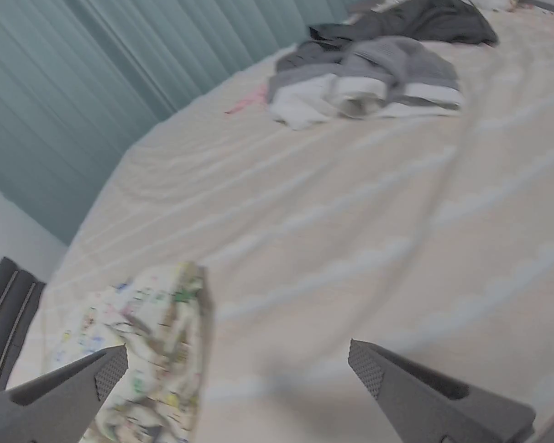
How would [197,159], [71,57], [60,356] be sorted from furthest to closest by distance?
[71,57] > [197,159] > [60,356]

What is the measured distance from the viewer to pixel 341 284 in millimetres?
195

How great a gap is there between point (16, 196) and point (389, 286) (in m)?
2.486

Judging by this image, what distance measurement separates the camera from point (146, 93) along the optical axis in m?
1.226

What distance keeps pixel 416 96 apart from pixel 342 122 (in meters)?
0.117

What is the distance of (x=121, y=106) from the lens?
1.228 meters

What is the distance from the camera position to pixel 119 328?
0.188m

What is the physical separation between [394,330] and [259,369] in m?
0.106

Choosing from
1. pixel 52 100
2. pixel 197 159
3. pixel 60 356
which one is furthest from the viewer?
pixel 52 100

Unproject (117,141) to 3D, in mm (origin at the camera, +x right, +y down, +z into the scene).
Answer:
(-1085, -581, 1364)

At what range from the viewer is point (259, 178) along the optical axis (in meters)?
0.358

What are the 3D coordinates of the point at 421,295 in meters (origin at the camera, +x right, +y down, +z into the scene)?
(0.109, 0.053, 0.160)

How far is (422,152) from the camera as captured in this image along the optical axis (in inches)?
9.90

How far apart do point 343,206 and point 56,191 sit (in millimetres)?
2183

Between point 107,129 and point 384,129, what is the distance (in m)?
1.695

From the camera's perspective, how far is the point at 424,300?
15.7 cm

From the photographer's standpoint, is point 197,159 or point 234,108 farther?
point 234,108

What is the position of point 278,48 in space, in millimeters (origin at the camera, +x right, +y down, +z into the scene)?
(49, -1065, 1282)

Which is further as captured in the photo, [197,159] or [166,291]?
[197,159]

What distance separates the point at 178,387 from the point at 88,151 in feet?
6.073

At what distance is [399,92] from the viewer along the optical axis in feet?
0.968

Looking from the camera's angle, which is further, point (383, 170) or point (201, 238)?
point (201, 238)

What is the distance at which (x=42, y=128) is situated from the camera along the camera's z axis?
1.085 m
